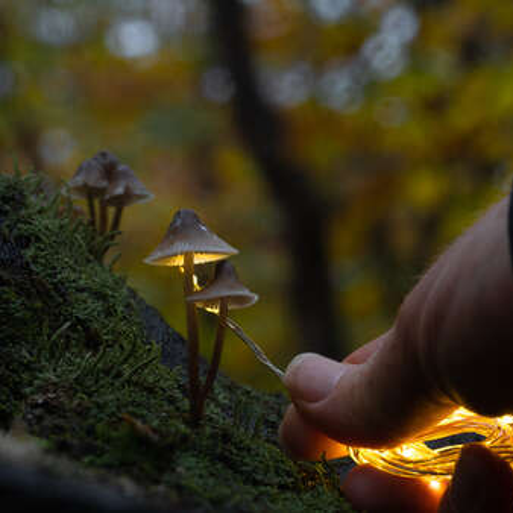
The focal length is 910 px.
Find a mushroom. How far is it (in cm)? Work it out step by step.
Position in the image: (185, 255)
Edges: (187, 210), (195, 422)
Span in pixels = √((195 − 187)² + (422 − 210)²) = 212 px
Actual span ≈ 6.8 cm
Depth = focal length × actual span / span in pixels = 910 × 6.8 / 212 = 29.2 cm
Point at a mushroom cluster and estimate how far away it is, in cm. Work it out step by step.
Position in the image: (208, 298)
Edges: (193, 211), (199, 421)
Span in pixels = √((199 − 193)² + (421 − 211)²) = 210 px
Actual span ≈ 6.8 cm
Depth = focal length × actual span / span in pixels = 910 × 6.8 / 210 = 29.5 cm
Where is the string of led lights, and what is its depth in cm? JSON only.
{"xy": [445, 434], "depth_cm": 30.6}
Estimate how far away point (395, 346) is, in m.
0.27
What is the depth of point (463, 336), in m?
0.25
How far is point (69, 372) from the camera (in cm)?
29.0
